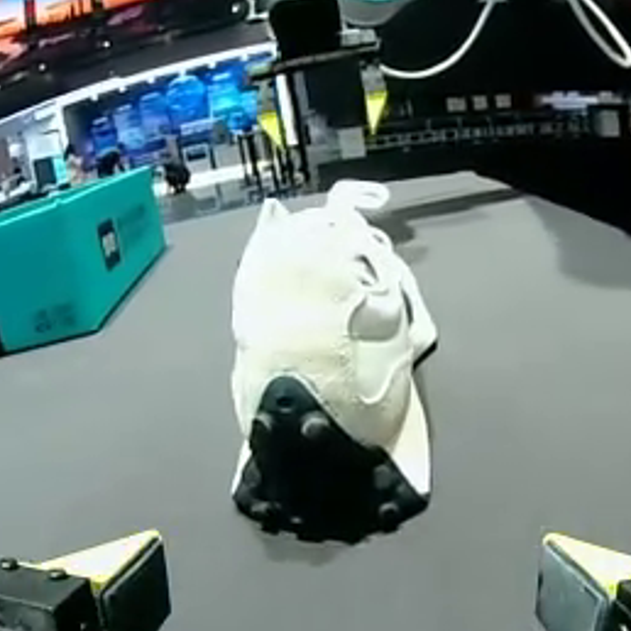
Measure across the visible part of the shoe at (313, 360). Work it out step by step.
Real span ≈ 7.6 cm
Opposite edges: (236, 360), (419, 360)
Apparent span = 419 - 236 = 183 px
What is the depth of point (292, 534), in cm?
21.6
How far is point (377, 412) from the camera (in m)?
0.199
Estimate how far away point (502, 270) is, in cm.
49.1
